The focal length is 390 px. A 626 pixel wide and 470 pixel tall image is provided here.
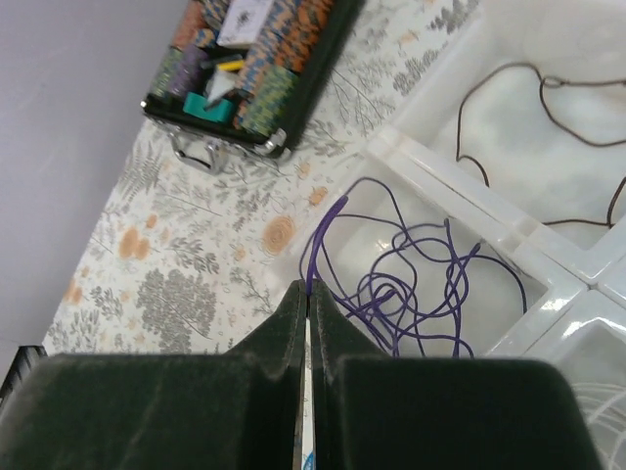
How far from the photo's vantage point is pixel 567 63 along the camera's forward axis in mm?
235

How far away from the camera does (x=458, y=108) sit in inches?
11.47

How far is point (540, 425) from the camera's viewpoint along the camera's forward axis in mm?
31

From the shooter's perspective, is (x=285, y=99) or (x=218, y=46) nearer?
(x=285, y=99)

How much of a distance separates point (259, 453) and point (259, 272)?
0.34 metres

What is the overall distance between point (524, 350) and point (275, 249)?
0.25 meters

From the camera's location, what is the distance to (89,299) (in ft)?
1.84

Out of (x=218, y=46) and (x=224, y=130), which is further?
(x=218, y=46)

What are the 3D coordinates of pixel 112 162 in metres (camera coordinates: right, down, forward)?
(-0.342, -0.132, 0.650)

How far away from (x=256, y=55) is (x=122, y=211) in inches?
12.77

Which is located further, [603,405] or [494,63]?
[494,63]

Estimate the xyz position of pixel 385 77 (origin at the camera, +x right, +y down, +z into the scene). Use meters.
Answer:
(0.066, -0.147, 0.349)

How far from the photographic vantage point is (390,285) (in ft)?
0.94

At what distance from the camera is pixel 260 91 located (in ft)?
1.23

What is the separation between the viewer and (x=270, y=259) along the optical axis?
37.2 cm

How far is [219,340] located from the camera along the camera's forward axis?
0.38 metres

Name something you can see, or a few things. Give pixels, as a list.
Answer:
- thin dark wire (566,127)
- purple cable (328,221)

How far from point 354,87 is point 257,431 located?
36.9 centimetres
